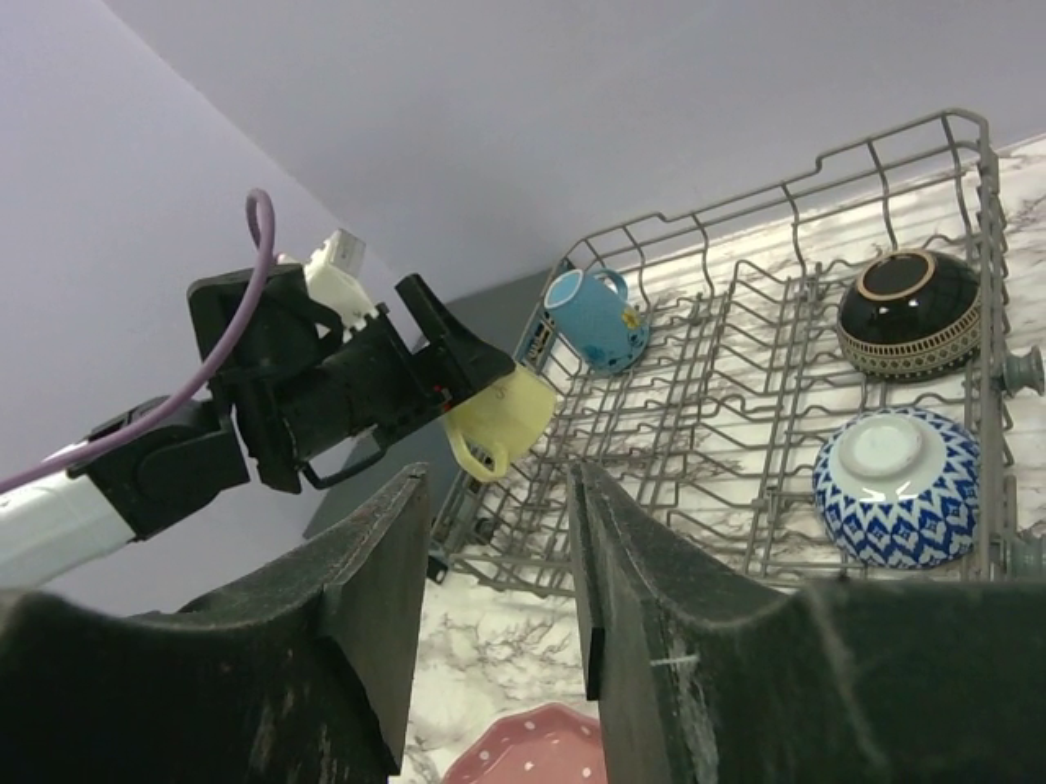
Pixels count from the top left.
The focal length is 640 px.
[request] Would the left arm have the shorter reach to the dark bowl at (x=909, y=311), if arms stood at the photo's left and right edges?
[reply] no
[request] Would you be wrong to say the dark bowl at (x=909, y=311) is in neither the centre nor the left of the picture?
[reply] no
